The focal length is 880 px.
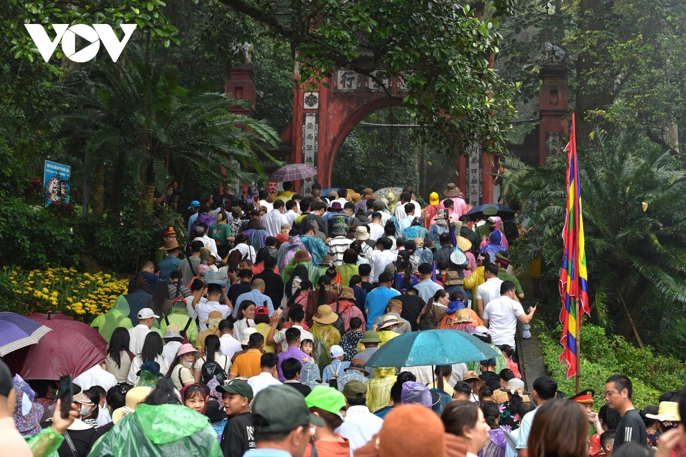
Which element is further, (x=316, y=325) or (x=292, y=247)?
(x=292, y=247)

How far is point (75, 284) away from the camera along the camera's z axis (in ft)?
47.6

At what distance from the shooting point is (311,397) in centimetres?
504

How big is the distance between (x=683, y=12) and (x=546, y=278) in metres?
8.77

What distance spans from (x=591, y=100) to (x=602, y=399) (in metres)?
10.7

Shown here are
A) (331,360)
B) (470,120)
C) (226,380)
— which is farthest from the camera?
(470,120)

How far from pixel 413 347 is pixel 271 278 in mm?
4698

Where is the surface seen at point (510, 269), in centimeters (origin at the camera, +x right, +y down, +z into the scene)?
(275, 67, 1452)

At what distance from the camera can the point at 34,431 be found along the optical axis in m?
6.64

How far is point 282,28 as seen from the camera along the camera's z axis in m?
12.5

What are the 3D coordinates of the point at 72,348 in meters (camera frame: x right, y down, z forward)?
(-2.80, 1.24, 9.14)

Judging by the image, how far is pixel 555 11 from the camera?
24.2 meters

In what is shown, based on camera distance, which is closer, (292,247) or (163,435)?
(163,435)

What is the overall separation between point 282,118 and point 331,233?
11729 millimetres

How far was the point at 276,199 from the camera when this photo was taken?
636 inches

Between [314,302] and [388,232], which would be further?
[388,232]

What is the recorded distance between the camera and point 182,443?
501 cm

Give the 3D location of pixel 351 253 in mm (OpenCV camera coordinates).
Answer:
(126, 361, 12492)

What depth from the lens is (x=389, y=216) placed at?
50.6ft

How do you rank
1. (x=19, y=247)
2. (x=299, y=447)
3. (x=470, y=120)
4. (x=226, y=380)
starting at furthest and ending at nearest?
1. (x=19, y=247)
2. (x=470, y=120)
3. (x=226, y=380)
4. (x=299, y=447)

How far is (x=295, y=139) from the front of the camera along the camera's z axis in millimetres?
22953

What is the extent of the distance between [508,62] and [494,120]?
40.0 feet

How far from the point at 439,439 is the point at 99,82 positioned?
13.9 m
